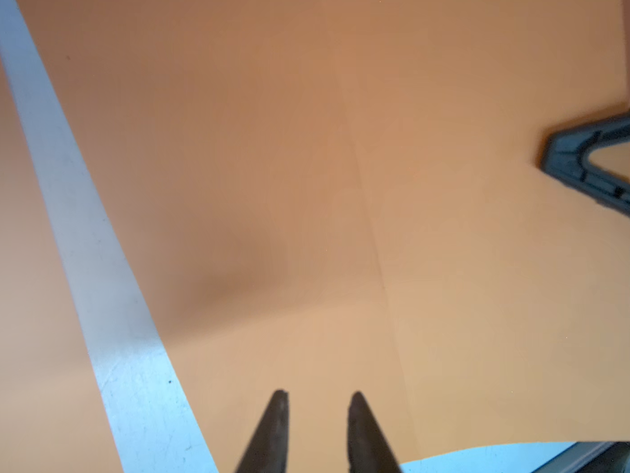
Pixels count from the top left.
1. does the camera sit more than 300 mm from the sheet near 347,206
No.
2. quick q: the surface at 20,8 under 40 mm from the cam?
No.
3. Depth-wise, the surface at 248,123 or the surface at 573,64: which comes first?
surface at 248,123
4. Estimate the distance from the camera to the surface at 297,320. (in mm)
143
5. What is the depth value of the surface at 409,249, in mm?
150
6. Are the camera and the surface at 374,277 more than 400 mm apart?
No.
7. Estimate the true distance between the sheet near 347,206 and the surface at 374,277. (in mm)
37
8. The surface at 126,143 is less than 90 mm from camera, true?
No.
